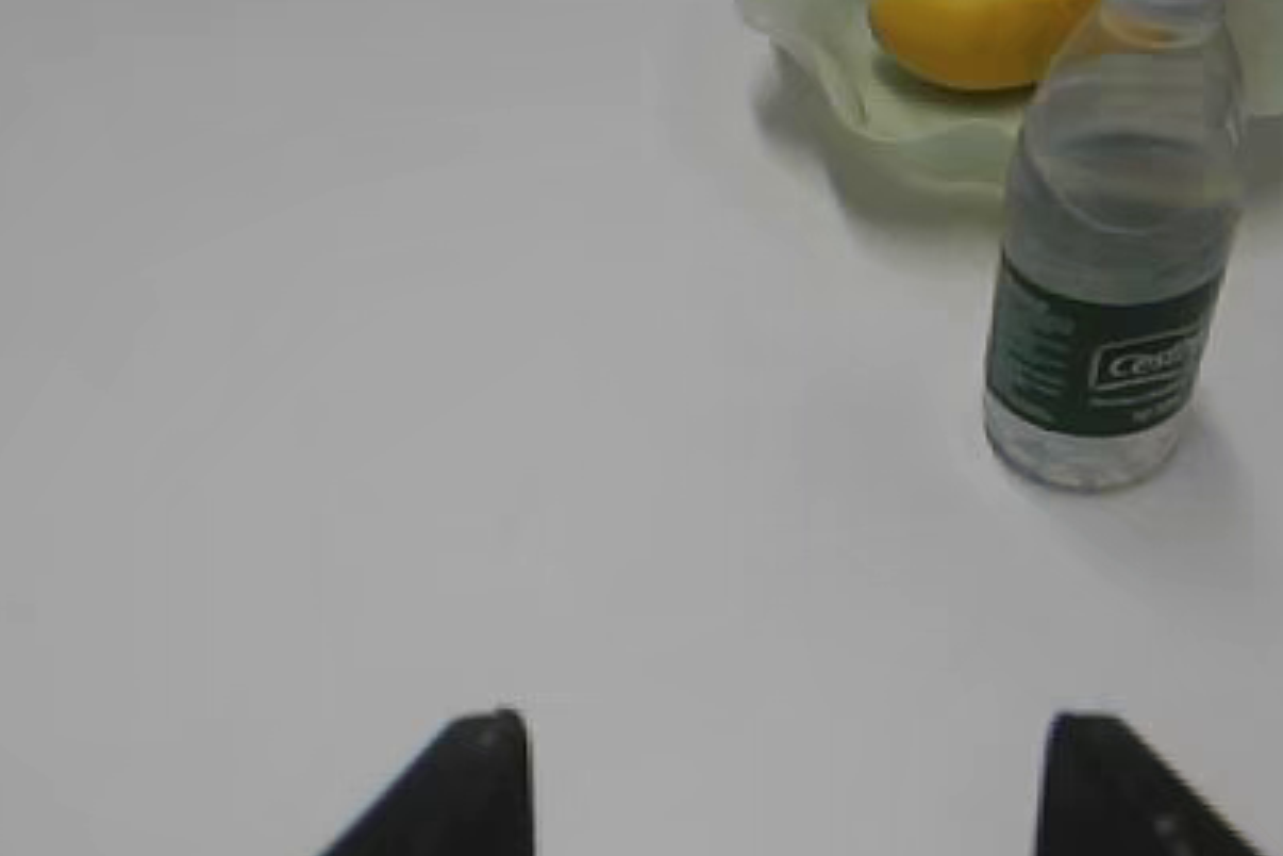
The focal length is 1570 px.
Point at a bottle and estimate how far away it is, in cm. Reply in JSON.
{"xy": [1121, 183], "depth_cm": 36.9}
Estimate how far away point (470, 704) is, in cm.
40.2
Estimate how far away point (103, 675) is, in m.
0.410
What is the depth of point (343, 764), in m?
0.390
